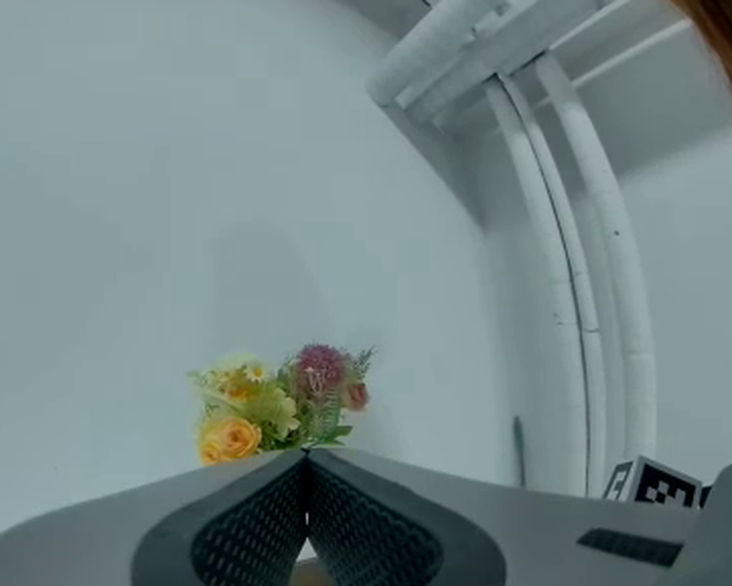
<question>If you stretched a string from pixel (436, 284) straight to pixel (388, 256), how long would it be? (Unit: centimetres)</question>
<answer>about 21.1cm</answer>
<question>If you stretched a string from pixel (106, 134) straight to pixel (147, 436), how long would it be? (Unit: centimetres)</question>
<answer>about 59.6cm</answer>
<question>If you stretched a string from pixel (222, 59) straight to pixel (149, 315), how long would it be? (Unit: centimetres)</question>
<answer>about 71.5cm</answer>
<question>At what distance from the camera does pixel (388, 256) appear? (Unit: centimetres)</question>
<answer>about 85.5cm</answer>
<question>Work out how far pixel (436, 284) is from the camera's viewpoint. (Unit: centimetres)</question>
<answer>about 96.9cm</answer>
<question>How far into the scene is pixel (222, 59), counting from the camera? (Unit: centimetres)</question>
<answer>about 65.5cm</answer>
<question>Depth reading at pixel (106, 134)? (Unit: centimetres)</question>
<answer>about 43.8cm</answer>
